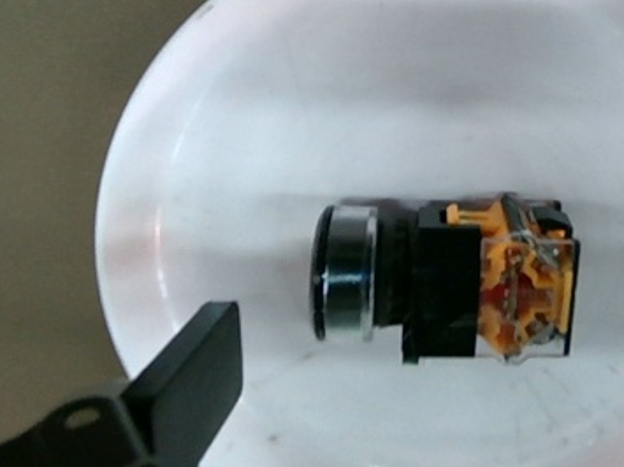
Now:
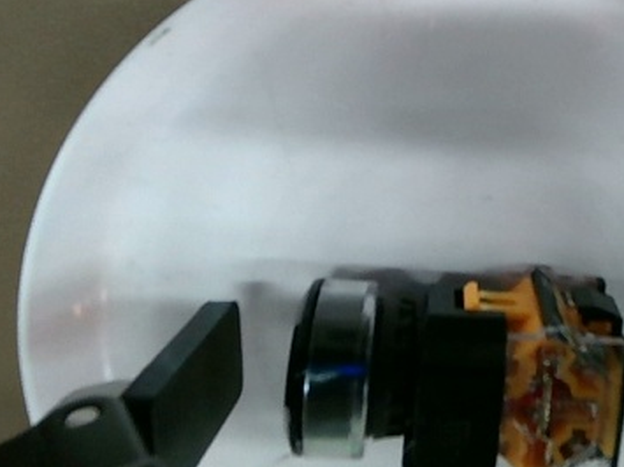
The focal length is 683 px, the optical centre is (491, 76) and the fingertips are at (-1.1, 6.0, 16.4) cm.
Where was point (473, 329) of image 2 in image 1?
[455, 237]
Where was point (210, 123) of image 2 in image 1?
[241, 84]
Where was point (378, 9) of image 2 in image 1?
out of view
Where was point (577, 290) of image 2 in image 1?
[538, 209]
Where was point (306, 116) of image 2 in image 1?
[320, 77]
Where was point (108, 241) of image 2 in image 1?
[160, 184]
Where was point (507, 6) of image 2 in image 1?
out of view
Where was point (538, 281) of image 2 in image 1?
[506, 204]
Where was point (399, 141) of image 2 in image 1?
[396, 95]
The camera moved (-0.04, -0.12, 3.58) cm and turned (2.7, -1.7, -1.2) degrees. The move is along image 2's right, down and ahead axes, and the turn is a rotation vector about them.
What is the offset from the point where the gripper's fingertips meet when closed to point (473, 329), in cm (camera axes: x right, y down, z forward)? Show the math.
Same point in image 1: (455, 237)
Lens distortion: small
Corrected for the turn = (455, 237) rotated by (-2.7, 1.7, 1.2) degrees = (471, 271)
Disparity in y = 271 − 329 = -58 px
Pixels from centre = 271 − 76 = 195 px
Depth = (focal length × move down − pixels from centre × move ahead) ÷ disparity = (683 × (-0.12) − 195 × 3.58) ÷ (-58) = (-81.96 − 698.1) ÷ (-58) = -780.06 ÷ (-58) = 13.4 cm
Right of the camera = (x − centre x) × depth ÷ focal length = (473 − 491) × 13.4 ÷ 683 = -0.4 cm
Down from the camera = (y − centre y) × depth ÷ focal length = (329 − 76) × 13.4 ÷ 683 = 5.0 cm
Offset = (right, down, depth) − fingertips = (-0.4, 5.0, 13.4) − (-1.1, 6.0, 16.4) = (0.7, -1.0, -3.0) cm
Is that point where the fingertips would close? maybe
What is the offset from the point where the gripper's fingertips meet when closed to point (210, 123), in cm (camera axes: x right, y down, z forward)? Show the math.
Same point in image 1: (241, 84)
Lens distortion: small
Corrected for the turn = (241, 84) rotated by (-2.7, 1.7, 1.2) degrees = (263, 111)
Disparity in x = 263 − 210 = 53 px
Pixels from centre = 263 − 491 = -228 px
Depth = (focal length × move right − pixels from centre × move ahead) ÷ disparity = (683 × (-0.04) − (-228) × 3.58) ÷ 53 = (-27.32 − (-816.24)) ÷ 53 = 788.92 ÷ 53 = 14.9 cm
Right of the camera = (x − centre x) × depth ÷ focal length = (210 − 491) × 14.9 ÷ 683 = -6.1 cm
Down from the camera = (y − centre y) × depth ÷ focal length = (123 − 76) × 14.9 ÷ 683 = 1.0 cm
Offset = (right, down, depth) − fingertips = (-6.1, 1.0, 14.9) − (-1.1, 6.0, 16.4) = (-5.0, -5.0, -1.5) cm
Is that point where the fingertips would close? no
